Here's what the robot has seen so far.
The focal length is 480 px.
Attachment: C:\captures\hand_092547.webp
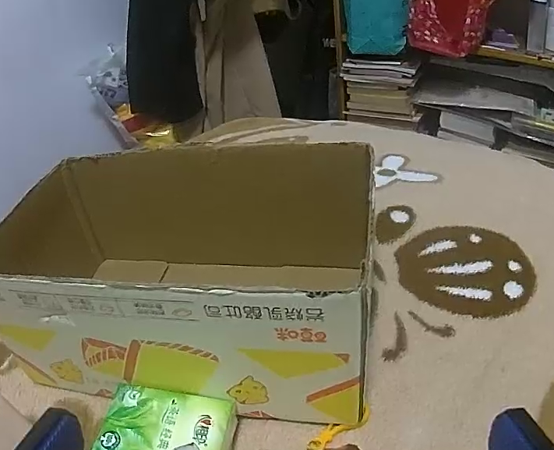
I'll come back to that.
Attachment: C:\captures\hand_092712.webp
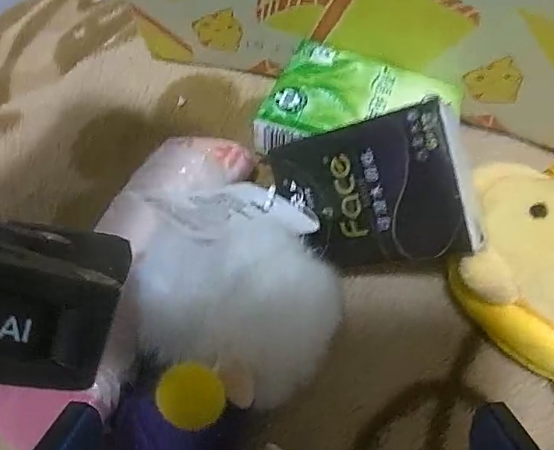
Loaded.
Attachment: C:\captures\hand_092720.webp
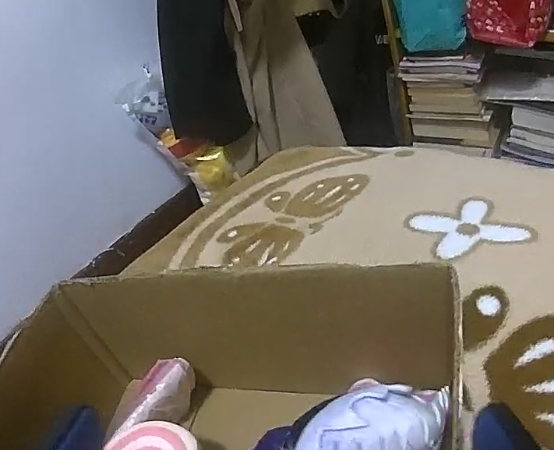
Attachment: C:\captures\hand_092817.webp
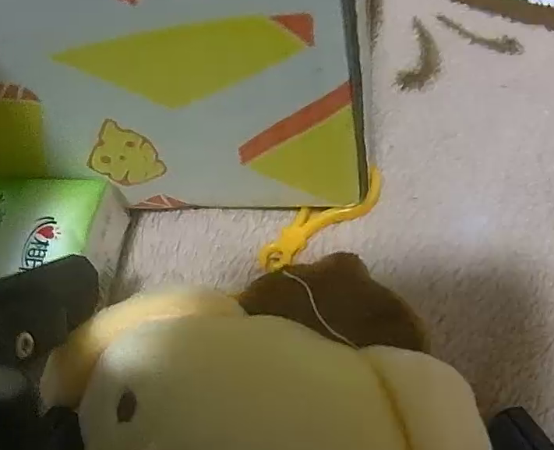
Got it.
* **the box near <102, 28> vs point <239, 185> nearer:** The box near <102, 28>
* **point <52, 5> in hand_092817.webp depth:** 8.0 cm
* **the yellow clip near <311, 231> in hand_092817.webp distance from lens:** 13.9 cm
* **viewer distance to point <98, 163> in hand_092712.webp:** 21.2 cm
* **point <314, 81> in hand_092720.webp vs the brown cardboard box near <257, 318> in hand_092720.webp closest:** The brown cardboard box near <257, 318> in hand_092720.webp
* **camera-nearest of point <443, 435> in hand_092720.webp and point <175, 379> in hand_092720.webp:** Point <443, 435> in hand_092720.webp
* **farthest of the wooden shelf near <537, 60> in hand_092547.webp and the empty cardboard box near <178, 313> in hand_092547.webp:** The wooden shelf
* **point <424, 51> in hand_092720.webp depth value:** 101.3 cm
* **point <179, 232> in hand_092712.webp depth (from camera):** 13.6 cm
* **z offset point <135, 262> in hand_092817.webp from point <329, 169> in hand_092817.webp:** 2.3 cm
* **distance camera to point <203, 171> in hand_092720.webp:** 123.5 cm
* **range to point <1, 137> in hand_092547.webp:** 108.9 cm
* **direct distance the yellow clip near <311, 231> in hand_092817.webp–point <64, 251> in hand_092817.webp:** 7.0 cm
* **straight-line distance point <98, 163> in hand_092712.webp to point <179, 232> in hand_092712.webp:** 9.9 cm
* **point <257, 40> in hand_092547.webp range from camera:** 118.4 cm
